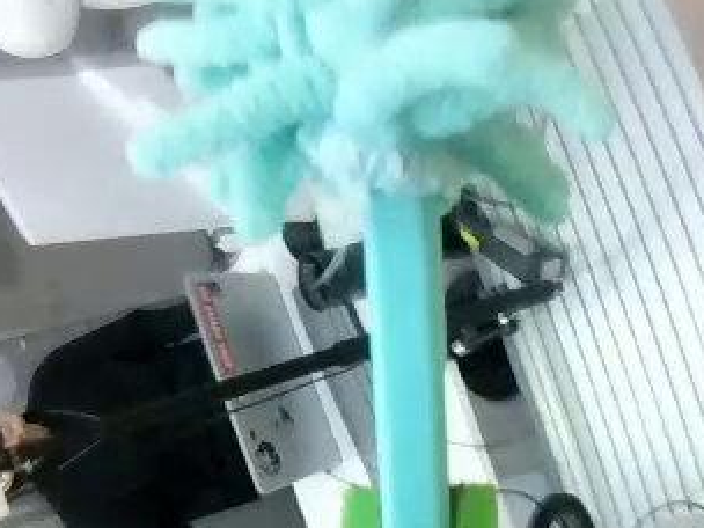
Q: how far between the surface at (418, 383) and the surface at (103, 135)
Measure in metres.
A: 1.108 meters
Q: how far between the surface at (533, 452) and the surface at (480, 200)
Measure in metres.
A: 0.344 meters
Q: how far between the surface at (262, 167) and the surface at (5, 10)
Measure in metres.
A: 0.859 meters
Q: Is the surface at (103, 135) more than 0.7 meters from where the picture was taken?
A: yes
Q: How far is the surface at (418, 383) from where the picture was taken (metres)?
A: 0.113 meters
